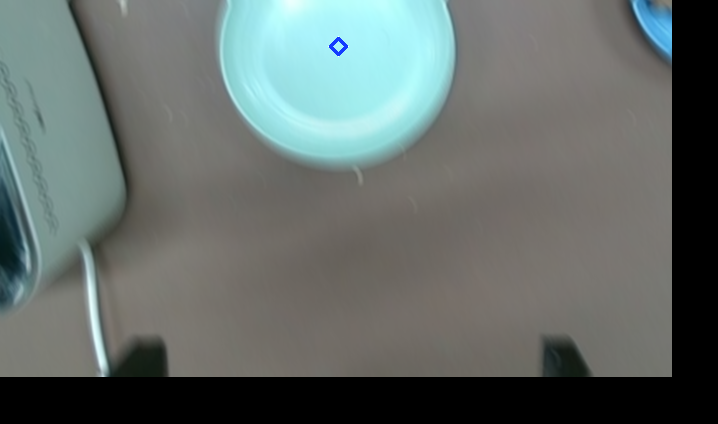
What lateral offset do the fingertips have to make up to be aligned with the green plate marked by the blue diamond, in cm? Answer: 4.2 centimetres left
